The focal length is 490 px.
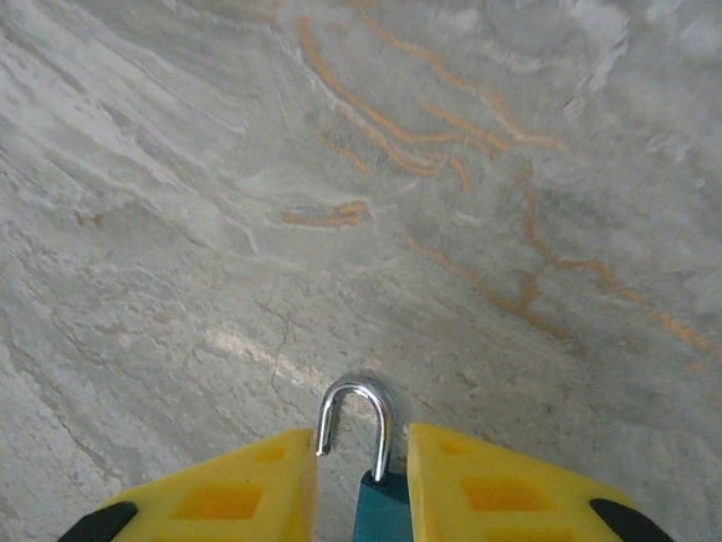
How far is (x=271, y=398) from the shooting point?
5.34 inches

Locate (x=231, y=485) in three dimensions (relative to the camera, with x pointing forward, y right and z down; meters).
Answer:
(0.072, -0.019, 0.032)

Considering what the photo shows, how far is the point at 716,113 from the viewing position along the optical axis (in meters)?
0.10

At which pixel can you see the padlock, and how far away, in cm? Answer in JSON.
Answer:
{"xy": [380, 521], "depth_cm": 11.6}

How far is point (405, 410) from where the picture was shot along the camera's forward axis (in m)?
0.12

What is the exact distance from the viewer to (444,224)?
0.378 ft

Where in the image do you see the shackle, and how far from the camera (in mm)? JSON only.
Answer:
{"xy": [384, 429], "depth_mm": 123}

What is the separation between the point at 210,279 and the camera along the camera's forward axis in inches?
5.45

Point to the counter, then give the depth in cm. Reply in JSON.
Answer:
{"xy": [206, 154], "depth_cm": 13.5}

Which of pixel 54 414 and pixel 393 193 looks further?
pixel 54 414

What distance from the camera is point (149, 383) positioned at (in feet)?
0.49

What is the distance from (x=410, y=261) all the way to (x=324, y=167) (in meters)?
0.03

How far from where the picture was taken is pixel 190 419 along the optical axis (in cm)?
14.6

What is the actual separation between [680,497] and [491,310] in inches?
2.20

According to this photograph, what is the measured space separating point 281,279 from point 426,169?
4.8cm

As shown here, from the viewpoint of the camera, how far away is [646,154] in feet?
0.33

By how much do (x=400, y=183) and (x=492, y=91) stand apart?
29 mm

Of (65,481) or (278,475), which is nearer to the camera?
(278,475)

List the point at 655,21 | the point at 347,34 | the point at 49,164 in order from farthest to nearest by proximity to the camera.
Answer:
the point at 49,164 > the point at 347,34 > the point at 655,21

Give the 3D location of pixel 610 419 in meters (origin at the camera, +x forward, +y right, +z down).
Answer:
(0.107, 0.055, 0.033)
